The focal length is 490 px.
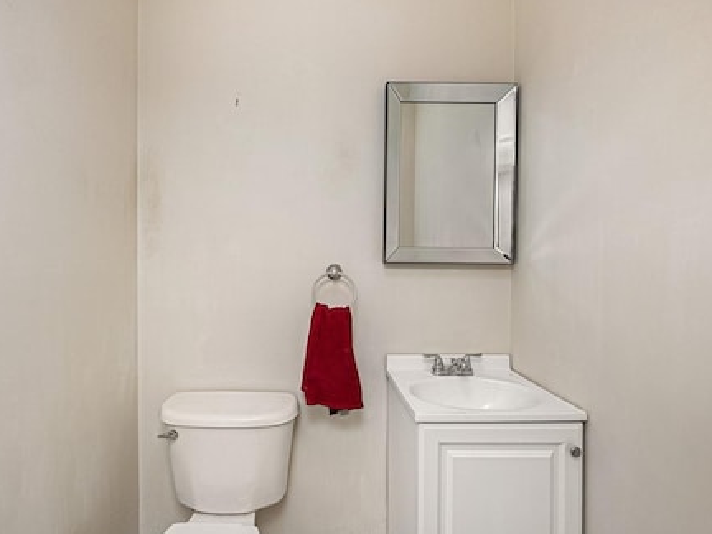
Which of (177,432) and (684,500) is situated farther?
(177,432)

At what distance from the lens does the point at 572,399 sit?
4.77 ft

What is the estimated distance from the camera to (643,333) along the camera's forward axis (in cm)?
116

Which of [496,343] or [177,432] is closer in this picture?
[177,432]

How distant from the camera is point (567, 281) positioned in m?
1.49

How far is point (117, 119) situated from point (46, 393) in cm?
92

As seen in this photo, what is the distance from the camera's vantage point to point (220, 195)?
70.4 inches

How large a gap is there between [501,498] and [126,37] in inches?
73.9

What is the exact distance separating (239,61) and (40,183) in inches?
36.8

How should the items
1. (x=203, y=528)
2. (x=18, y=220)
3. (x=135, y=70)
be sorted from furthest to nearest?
(x=135, y=70) → (x=203, y=528) → (x=18, y=220)

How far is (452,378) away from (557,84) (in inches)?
39.6

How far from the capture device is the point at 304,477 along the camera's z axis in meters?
1.84

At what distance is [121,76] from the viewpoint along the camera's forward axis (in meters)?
1.60

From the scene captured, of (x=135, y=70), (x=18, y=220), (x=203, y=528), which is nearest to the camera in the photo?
(x=18, y=220)

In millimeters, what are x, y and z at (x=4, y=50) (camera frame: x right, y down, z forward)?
(-751, -462, 974)

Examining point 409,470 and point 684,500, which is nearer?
point 684,500

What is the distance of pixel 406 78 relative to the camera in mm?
1852

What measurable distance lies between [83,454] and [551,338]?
56.9 inches

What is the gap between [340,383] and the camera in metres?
1.69

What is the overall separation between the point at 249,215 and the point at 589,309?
3.76 ft

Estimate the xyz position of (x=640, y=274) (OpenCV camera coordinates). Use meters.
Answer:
(0.63, 0.02, 1.17)

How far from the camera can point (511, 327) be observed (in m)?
1.90

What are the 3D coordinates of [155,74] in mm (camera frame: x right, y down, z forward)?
(-753, -718, 1764)
